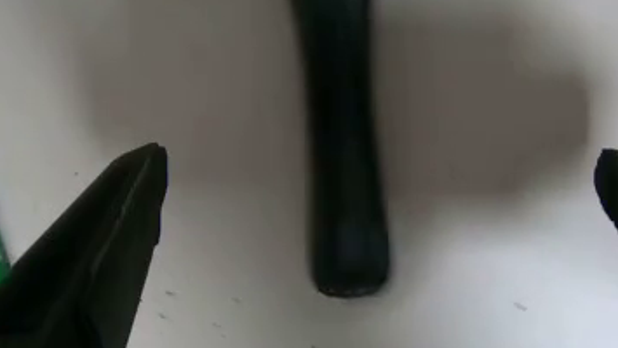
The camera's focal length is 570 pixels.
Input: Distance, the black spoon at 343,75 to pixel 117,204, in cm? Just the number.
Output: 6.4
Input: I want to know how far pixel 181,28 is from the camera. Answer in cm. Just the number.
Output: 14.7
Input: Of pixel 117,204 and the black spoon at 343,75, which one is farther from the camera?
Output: black spoon at 343,75
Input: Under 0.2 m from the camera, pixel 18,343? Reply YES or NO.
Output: YES
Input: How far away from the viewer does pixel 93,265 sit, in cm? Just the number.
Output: 8.8
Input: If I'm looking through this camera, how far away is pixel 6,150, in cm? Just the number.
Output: 15.9
